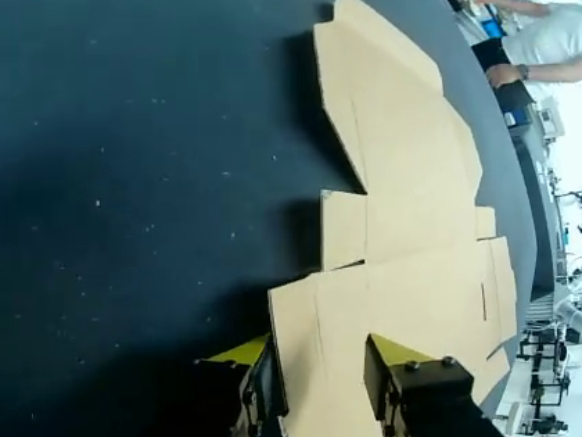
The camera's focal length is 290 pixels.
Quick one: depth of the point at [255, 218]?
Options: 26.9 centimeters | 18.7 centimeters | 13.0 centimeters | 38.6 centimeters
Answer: 13.0 centimeters
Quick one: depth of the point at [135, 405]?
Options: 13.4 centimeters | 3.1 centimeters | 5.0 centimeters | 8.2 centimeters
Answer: 8.2 centimeters
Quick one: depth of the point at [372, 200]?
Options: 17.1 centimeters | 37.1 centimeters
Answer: 17.1 centimeters
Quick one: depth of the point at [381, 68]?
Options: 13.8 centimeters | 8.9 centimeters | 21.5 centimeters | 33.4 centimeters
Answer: 21.5 centimeters
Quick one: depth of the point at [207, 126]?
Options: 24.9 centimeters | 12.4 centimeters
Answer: 12.4 centimeters
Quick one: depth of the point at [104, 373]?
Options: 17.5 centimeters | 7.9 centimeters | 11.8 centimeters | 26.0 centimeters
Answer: 7.9 centimeters
